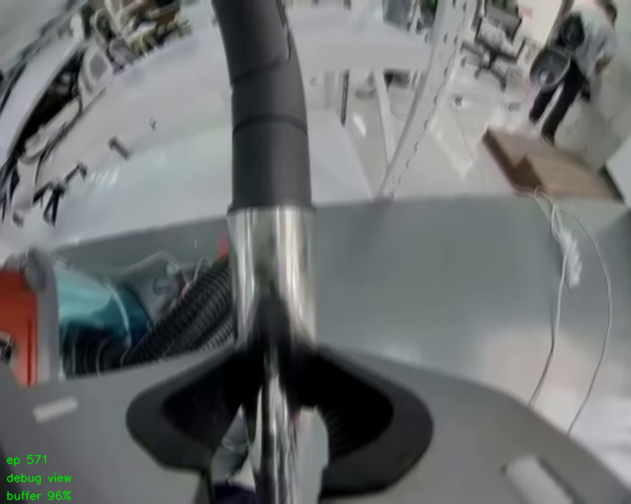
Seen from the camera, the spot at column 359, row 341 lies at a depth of 41.9 centimetres.
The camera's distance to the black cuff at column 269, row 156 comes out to 7.9 centimetres.
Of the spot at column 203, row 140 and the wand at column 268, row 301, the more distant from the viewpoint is the spot at column 203, row 140.
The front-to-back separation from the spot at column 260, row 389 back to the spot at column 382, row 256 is 40.8 centimetres.
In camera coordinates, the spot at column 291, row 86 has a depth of 7.7 centimetres.
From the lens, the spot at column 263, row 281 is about 8.0 centimetres away.
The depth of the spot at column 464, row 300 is 45.0 centimetres.
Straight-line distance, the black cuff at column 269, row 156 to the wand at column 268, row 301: 6.3 centimetres.
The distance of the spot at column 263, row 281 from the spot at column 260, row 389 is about 5.4 centimetres.
